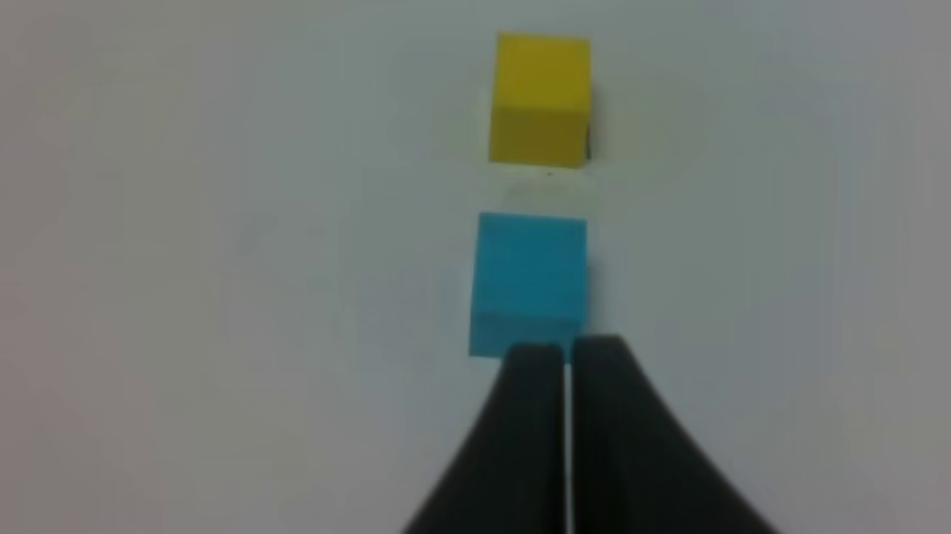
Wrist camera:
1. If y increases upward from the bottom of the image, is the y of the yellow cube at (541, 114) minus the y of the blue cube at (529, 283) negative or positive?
positive
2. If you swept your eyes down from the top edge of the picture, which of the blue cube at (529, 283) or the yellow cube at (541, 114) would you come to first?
the yellow cube
